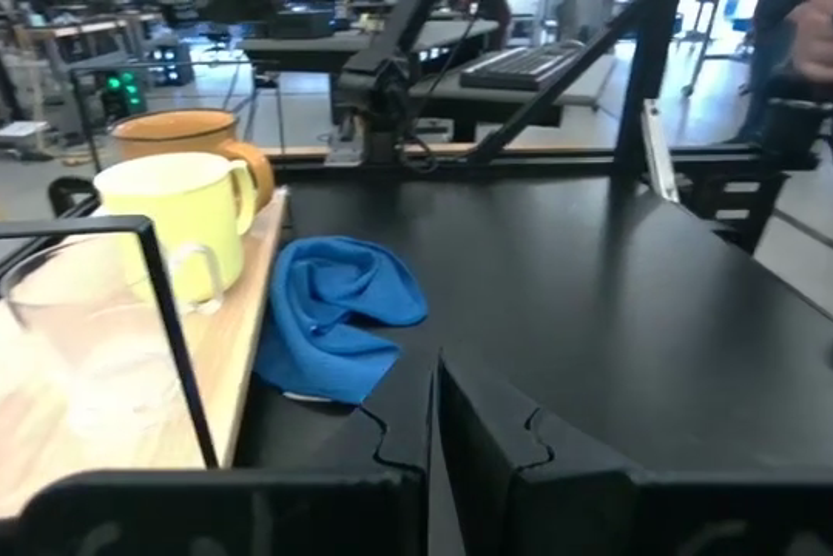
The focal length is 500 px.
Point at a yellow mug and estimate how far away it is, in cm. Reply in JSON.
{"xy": [173, 187], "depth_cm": 31.3}
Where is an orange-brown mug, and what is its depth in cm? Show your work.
Position in the image: (196, 130)
Endpoints: (129, 117), (272, 172)
Apparent size = √((272 − 129)² + (172 − 117)²) = 153 px
Real size ≈ 13.8 cm
Distance from the camera = focal length × real size ÷ apparent size = 500 × 13.8 ÷ 153 = 45.1 cm
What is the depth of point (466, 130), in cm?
96.6
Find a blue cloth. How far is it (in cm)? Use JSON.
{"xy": [341, 278], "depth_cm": 45.0}
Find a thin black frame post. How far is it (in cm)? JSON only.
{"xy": [104, 224], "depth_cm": 15.7}
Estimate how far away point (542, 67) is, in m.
0.943
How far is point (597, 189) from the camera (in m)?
0.657
